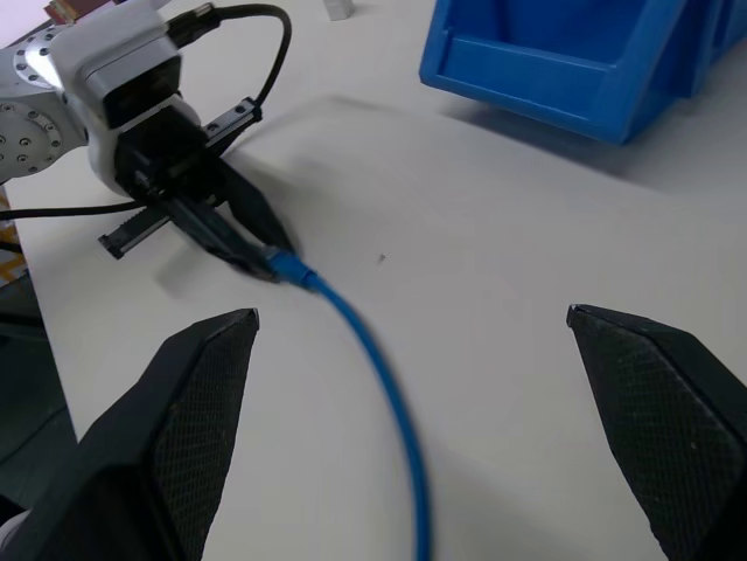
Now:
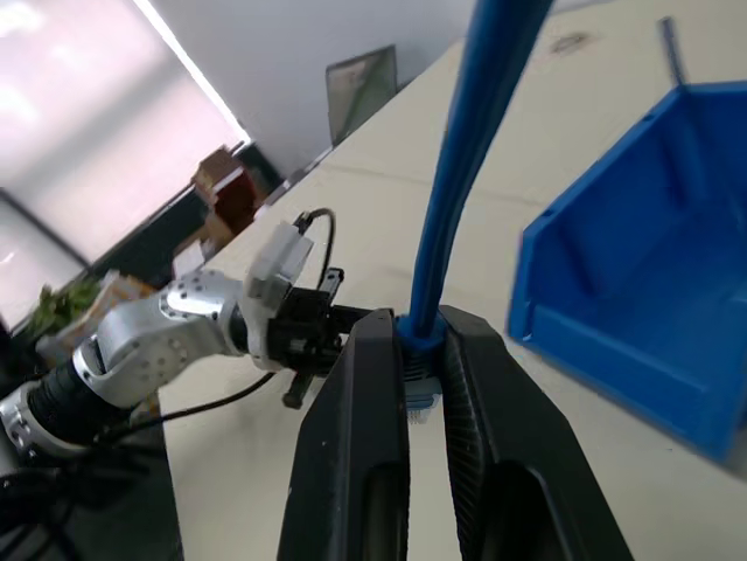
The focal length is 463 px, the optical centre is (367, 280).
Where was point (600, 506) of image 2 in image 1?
on the gripper
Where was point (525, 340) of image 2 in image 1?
[439, 78]
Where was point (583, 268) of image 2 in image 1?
[502, 15]
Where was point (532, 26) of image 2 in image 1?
out of view
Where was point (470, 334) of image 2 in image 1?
on the gripper
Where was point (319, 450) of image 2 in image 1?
on the gripper
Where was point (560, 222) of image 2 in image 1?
out of view
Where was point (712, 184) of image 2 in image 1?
out of view
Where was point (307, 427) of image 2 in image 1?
on the gripper
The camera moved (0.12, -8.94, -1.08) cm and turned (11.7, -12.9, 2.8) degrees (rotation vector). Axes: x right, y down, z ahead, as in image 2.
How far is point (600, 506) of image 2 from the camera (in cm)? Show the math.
Same point in image 1: it moves with the camera, so can't triangulate
Depth: about 5.5 cm
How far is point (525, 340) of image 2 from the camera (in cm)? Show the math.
Same point in image 1: (439, 78)
Lens distortion: small
Without the rotation = (439, 78) rotated by (-11.7, 12.9, -2.8) degrees = (535, 169)
Shift in y = 169 - 340 = -171 px
Pixels from centre = 169 - 280 = -111 px
Depth = (focal length * move down - pixels from centre * move ahead) / shift = (463 * (-8.94) - (-111) * (-1.08)) / (-171) = (-4139.22 - 119.88) / (-171) = -4259.1 / (-171) = 24.9 cm
